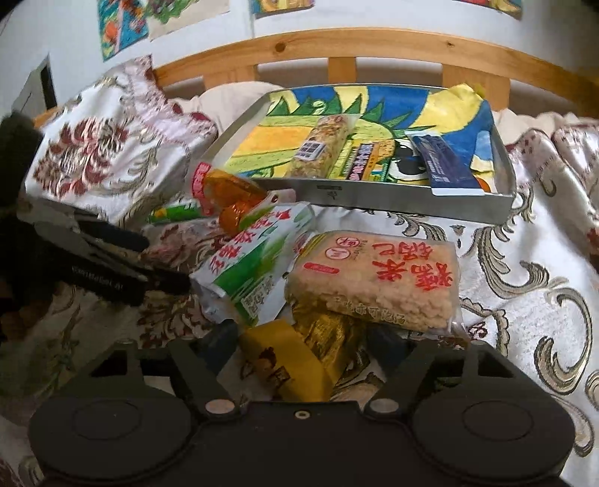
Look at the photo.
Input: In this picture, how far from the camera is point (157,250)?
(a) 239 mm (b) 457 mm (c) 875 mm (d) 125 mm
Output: (a)
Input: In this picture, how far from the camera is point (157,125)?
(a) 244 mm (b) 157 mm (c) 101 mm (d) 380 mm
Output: (d)
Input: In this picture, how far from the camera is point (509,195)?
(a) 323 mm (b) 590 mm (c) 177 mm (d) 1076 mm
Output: (c)
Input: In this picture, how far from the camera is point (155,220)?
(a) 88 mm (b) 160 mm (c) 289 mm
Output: (c)
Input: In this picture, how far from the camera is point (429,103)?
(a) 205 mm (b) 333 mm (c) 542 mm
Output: (b)
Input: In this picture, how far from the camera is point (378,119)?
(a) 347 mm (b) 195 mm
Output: (a)
